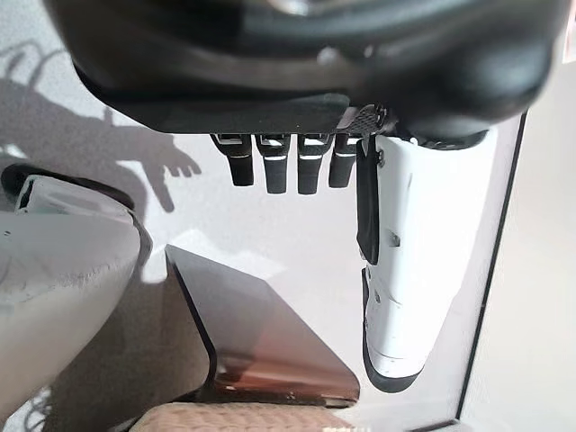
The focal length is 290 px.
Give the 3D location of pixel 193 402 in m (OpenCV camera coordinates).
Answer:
(-0.100, 0.187, 0.286)

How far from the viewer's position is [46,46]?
472 millimetres

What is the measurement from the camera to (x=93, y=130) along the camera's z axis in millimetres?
516

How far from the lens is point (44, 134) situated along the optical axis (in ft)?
1.572

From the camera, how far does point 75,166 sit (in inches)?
19.90

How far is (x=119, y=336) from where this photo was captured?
0.555 metres

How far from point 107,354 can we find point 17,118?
1.415ft

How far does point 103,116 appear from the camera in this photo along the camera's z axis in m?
0.521

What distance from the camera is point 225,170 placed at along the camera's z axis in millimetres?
650

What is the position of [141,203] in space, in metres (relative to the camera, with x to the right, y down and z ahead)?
(-0.299, -0.016, 0.568)

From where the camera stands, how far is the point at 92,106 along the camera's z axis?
0.511 meters

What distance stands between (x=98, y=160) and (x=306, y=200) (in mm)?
467

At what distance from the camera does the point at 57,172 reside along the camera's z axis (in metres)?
0.492

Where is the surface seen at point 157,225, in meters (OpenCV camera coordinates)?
(-0.276, 0.027, 0.586)
